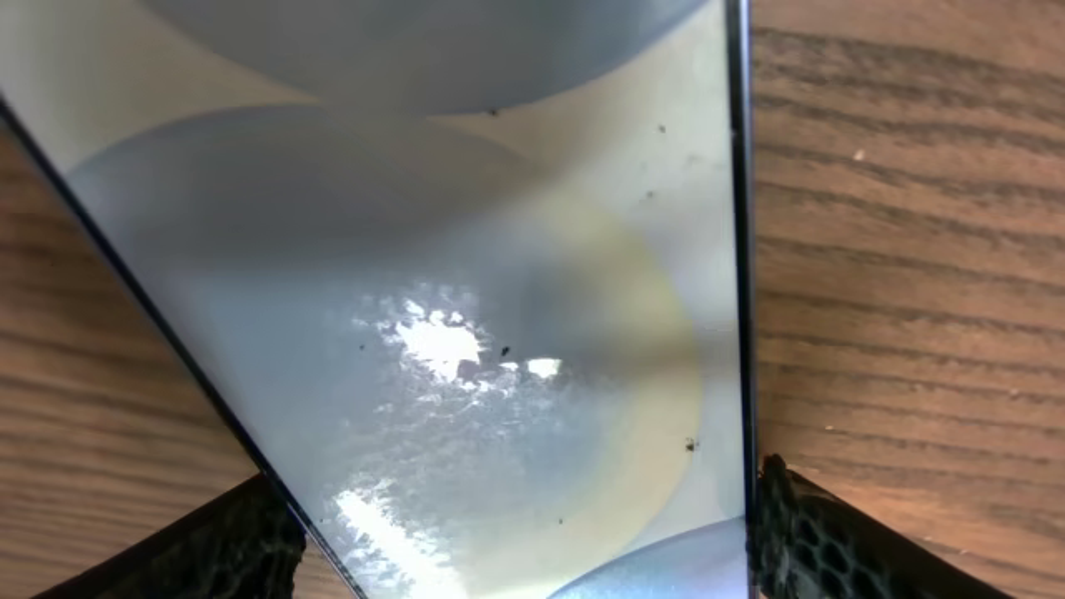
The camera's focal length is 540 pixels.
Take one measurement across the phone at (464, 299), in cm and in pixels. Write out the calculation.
True size ≈ 8.7 cm
Edge pixels: (138, 299), (749, 299)
Apparent size = 749 − 138 = 611 px
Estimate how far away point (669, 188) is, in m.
0.070
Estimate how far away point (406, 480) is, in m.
0.091
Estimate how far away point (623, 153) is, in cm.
6.7
